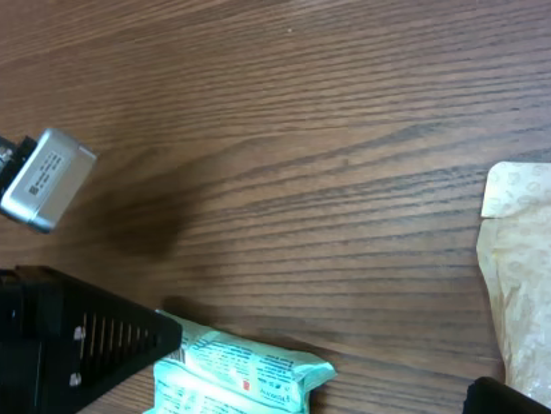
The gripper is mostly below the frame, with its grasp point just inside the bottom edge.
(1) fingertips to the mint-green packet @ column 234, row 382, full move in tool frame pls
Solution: Left by 1.5 centimeters, down by 10.8 centimeters, forward by 12.0 centimeters.
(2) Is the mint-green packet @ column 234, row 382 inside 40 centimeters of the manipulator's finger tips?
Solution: Yes.
